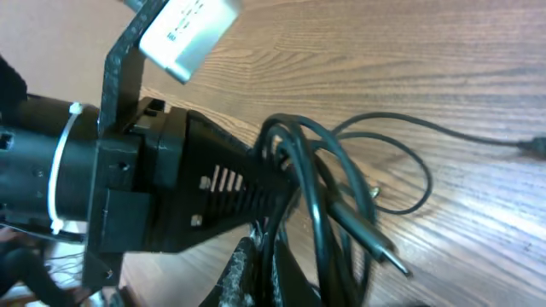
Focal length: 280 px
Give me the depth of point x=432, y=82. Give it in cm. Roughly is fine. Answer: 27 centimeters
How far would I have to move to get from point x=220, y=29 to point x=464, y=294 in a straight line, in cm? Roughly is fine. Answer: 26 centimeters
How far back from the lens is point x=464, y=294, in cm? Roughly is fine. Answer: 21 centimeters
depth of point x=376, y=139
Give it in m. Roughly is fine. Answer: 0.29 meters
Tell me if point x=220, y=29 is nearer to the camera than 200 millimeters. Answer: yes
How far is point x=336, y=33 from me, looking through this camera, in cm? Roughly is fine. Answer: 37 centimeters
